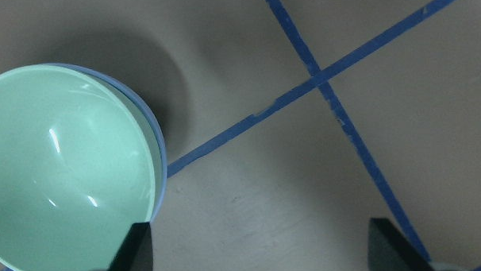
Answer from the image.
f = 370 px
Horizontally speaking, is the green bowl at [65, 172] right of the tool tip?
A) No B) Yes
A
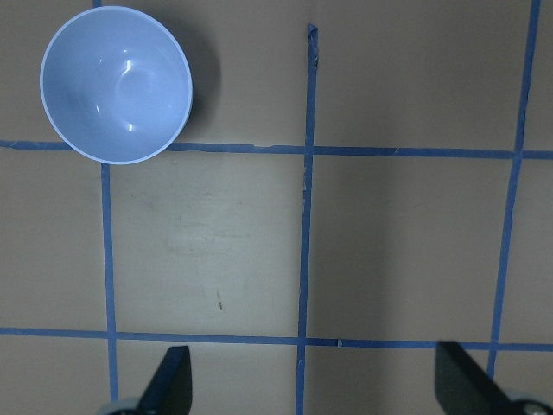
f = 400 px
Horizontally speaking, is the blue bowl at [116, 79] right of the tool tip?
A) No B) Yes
A
